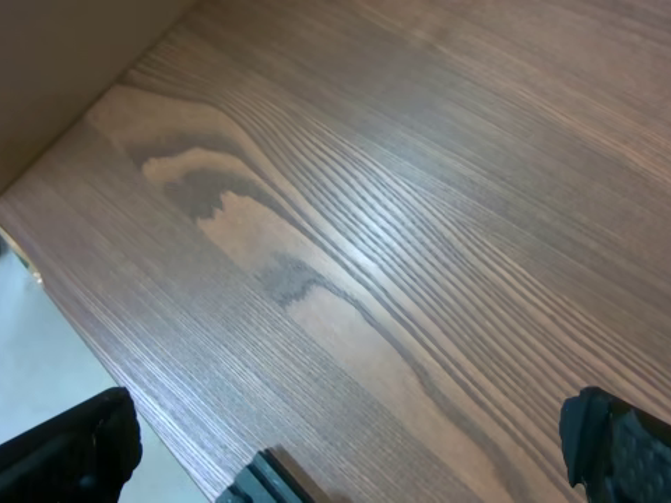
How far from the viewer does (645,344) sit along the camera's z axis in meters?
0.309

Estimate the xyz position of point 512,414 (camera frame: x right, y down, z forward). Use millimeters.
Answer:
(126, 116, 316)

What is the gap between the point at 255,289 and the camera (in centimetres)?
39.7

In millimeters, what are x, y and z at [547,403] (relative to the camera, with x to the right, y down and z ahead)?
(150, 108, 313)

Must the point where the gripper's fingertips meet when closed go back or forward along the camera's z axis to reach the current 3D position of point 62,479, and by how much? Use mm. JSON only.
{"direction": "back", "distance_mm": 19}

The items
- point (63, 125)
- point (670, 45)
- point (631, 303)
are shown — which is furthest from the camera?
point (63, 125)

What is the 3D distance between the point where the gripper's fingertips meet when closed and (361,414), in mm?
263

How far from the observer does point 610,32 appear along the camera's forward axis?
391 mm

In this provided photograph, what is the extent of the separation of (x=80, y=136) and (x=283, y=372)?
355 millimetres

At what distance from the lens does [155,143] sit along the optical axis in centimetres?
47.8

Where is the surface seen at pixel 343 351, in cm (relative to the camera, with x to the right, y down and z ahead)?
(0.7, 7.9, 36.1)

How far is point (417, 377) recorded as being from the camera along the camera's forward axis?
1.117ft

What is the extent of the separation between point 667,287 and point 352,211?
248mm

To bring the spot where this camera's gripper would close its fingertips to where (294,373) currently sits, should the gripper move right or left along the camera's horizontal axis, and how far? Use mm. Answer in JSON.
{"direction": "left", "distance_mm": 36}

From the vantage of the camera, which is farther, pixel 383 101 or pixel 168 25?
pixel 168 25

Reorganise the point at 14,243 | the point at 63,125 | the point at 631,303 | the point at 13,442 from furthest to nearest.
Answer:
1. the point at 63,125
2. the point at 14,243
3. the point at 631,303
4. the point at 13,442

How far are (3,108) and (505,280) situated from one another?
50.3 cm

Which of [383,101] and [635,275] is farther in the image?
[383,101]

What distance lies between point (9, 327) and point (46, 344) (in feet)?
0.334

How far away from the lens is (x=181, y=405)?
38.0 centimetres

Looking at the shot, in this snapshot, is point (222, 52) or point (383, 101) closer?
point (383, 101)

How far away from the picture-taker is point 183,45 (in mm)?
515

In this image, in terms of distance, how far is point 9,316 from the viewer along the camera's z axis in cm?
83.2

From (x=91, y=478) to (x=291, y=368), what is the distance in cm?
28.7

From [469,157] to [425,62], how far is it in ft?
0.368

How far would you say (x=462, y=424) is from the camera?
1.058ft

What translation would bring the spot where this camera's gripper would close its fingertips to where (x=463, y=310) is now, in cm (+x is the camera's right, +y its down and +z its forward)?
(9.5, 1.2, 25.2)
